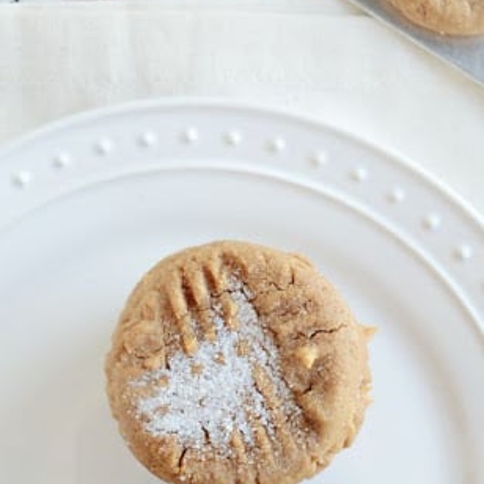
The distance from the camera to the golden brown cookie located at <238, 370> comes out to 492 millimeters.
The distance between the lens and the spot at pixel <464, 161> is 543 millimeters.
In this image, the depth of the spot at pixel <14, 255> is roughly 536 millimeters.
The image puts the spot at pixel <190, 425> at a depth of 491 millimeters.
